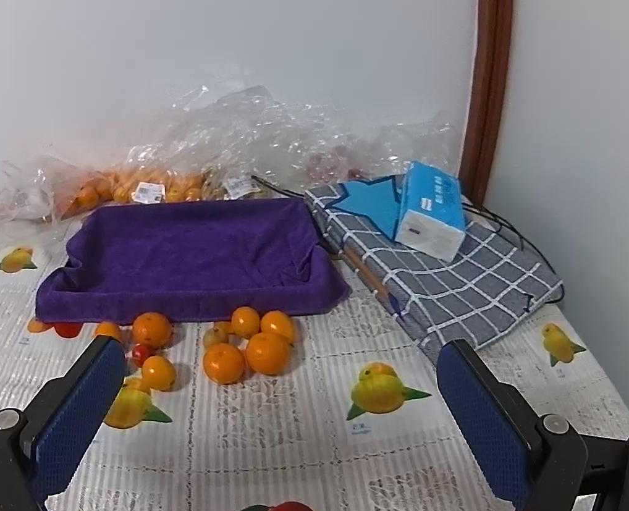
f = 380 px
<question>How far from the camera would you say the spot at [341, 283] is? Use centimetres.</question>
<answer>46.4 centimetres</answer>
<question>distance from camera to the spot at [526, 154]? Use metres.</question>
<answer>0.619 metres</answer>
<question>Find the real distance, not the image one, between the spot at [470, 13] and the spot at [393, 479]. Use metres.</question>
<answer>0.771 metres</answer>
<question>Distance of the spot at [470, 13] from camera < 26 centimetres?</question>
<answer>No</answer>
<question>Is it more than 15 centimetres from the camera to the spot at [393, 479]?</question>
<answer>Yes</answer>
